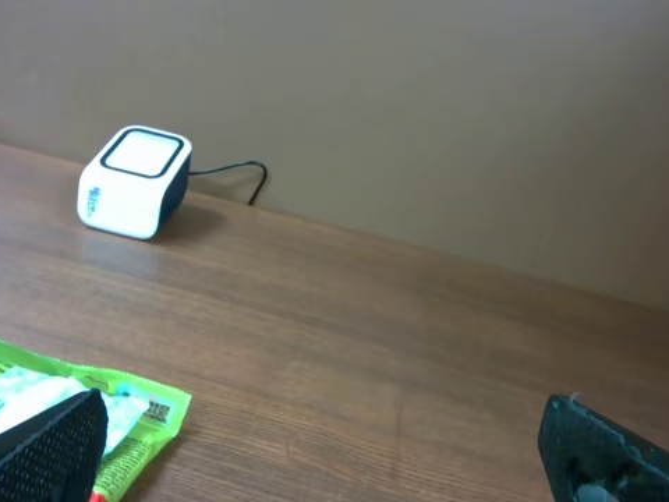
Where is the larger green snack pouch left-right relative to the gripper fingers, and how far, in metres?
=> left by 0.172 meters
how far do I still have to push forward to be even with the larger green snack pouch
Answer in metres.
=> 0.120 meters
